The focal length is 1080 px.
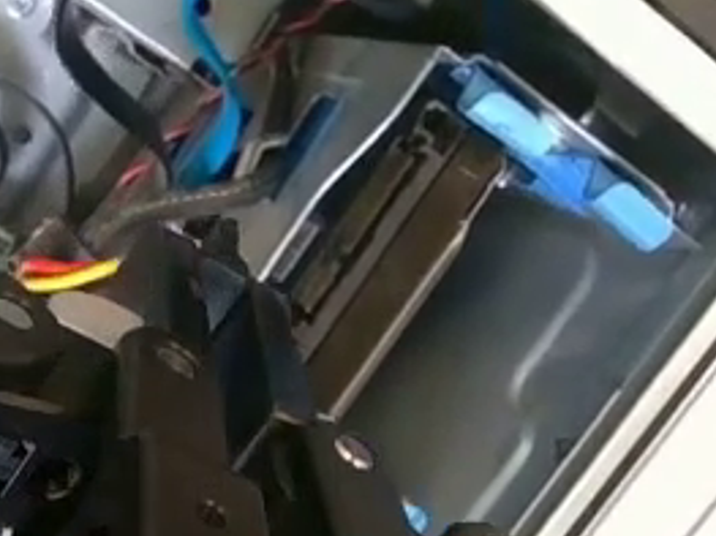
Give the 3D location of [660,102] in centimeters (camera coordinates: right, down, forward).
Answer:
(4.9, -2.7, 19.3)

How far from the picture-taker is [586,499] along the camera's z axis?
0.213 meters

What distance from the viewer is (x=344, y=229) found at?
0.665 feet

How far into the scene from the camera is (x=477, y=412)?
251 millimetres

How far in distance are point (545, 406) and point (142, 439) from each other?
155mm

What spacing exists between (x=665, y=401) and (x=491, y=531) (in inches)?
3.93

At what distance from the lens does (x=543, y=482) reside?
0.725 ft

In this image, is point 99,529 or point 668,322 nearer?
point 99,529

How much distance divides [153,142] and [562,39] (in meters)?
0.081

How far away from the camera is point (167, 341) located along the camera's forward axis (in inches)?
4.81

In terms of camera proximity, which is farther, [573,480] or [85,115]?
[85,115]

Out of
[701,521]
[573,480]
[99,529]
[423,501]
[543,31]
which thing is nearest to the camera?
[99,529]

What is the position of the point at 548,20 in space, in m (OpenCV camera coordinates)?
(0.030, -0.040, 0.186)

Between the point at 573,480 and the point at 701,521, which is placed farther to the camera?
the point at 701,521

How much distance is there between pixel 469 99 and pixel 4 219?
169mm

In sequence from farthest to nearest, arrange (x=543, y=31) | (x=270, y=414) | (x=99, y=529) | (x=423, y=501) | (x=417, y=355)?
1. (x=417, y=355)
2. (x=423, y=501)
3. (x=543, y=31)
4. (x=270, y=414)
5. (x=99, y=529)

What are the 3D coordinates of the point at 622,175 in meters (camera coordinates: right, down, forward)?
(0.047, -0.017, 0.212)

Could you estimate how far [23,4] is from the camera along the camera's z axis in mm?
301

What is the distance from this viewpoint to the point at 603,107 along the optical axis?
7.88 inches

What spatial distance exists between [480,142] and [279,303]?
6.8 cm

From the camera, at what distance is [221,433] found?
0.358 feet

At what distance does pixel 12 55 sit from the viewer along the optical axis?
304mm

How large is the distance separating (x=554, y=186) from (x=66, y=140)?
0.151 meters
